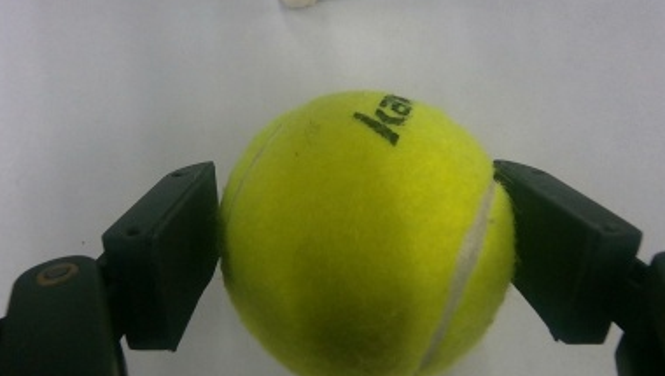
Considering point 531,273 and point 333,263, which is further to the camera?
point 531,273

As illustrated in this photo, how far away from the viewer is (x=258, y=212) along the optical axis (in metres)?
0.064

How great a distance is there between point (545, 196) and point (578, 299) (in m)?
0.020

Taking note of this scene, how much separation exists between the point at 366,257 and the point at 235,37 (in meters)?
0.096

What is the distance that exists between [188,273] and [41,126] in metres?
0.088

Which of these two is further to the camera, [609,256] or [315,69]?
[315,69]

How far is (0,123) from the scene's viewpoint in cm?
12.3

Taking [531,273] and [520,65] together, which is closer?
[531,273]

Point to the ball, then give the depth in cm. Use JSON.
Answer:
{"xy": [361, 247], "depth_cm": 6.0}

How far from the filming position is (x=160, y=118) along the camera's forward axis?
124 mm

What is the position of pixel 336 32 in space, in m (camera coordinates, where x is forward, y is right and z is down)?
(0.127, 0.001, -0.052)

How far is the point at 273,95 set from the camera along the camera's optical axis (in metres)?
0.125

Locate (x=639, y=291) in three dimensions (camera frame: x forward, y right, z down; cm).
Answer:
(6.5, 5.2, 1.8)

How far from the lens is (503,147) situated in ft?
0.417

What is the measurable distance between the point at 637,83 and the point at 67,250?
0.197 metres

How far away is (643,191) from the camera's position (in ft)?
0.420

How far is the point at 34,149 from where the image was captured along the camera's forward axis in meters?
0.123

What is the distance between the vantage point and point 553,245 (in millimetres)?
75
